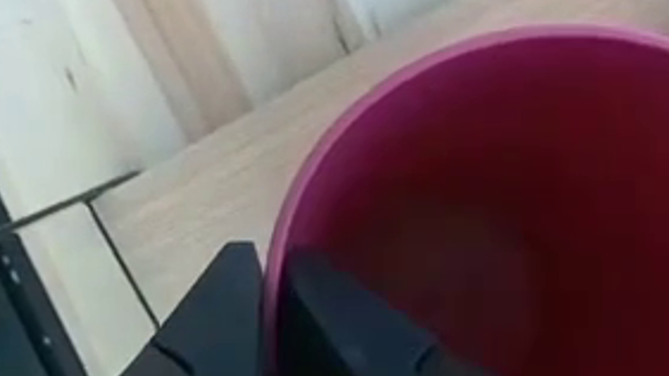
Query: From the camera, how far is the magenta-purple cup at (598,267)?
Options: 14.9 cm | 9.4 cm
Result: 14.9 cm
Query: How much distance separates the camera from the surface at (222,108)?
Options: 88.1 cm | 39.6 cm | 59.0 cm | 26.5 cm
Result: 26.5 cm
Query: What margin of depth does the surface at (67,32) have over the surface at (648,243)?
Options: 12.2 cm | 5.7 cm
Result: 12.2 cm
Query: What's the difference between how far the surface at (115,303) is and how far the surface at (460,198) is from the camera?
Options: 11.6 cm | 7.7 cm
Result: 11.6 cm
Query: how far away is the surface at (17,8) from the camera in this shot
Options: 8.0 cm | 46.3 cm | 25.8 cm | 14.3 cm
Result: 25.8 cm
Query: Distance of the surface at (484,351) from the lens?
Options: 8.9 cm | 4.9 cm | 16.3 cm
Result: 16.3 cm
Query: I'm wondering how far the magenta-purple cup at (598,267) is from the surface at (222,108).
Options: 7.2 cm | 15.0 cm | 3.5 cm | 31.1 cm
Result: 15.0 cm
